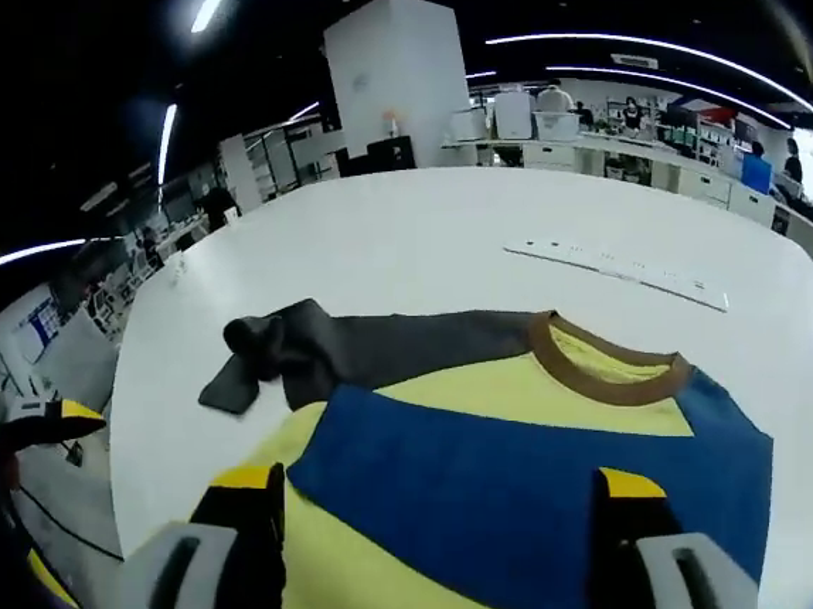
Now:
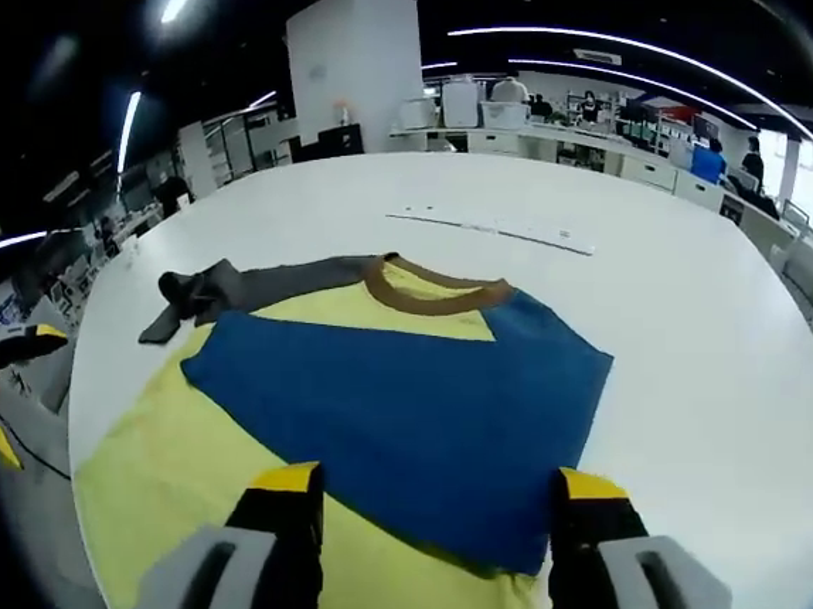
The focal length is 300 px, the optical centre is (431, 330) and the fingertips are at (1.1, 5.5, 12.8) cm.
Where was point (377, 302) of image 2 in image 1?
[561, 386]
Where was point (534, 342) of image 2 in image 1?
[723, 433]
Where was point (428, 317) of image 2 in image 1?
[623, 408]
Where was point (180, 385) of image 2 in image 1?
[289, 498]
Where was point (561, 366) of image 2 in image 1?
[748, 461]
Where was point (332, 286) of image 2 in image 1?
[491, 358]
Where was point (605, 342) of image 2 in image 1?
[763, 422]
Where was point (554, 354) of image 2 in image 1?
[741, 447]
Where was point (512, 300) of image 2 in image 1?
[692, 381]
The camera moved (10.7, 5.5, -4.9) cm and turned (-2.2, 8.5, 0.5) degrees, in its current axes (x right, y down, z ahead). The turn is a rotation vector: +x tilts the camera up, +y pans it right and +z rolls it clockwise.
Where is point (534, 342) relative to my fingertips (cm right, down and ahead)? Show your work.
Match in image 1: (723, 433)
Lens distortion: too large to triangulate
Estimated depth ≈ 20.2 cm
Right of the camera ≈ 7.2 cm
Down from the camera ≈ 0.8 cm
From the fingertips = (right, down, depth) - fingertips = (7.2, 0.8, 20.2) - (1.1, 5.5, 12.8) = (6.1, -4.7, 7.4) cm
Would closing now pinch that exact spot? no
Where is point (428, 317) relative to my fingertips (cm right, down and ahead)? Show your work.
Match in image 1: (623, 408)
Lens distortion: too large to triangulate
Estimated depth ≈ 23.2 cm
Right of the camera = (x - centre x) * depth / focal length = (428 - 431) * 23.2 / 300 = -0.2 cm
Down from the camera = (y - centre y) * depth / focal length = (317 - 330) * 23.2 / 300 = -1.0 cm
From the fingertips = (right, down, depth) - fingertips = (-0.2, -1.0, 23.2) - (1.1, 5.5, 12.8) = (-1.3, -6.5, 10.4) cm
Would closing now pinch that exact spot? no
